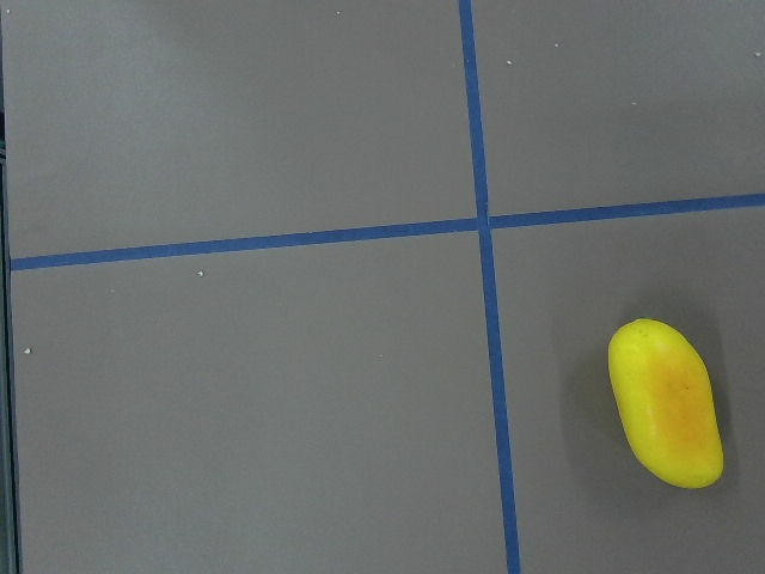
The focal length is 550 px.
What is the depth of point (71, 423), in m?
0.449
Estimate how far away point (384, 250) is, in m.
0.438
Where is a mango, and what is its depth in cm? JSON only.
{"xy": [665, 403], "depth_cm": 36.3}
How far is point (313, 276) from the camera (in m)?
0.441
